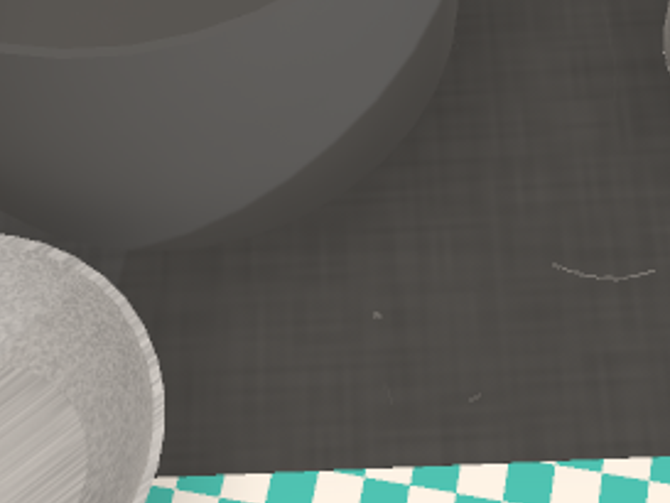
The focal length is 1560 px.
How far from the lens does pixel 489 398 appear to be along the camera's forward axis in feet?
1.531

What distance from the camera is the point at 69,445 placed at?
46.5cm

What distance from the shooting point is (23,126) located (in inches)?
16.98

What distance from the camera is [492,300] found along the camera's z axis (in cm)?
48.1

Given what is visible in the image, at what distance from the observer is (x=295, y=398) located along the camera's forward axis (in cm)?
47.1

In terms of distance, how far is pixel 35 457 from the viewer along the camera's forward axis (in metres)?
0.464

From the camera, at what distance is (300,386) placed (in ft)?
1.550
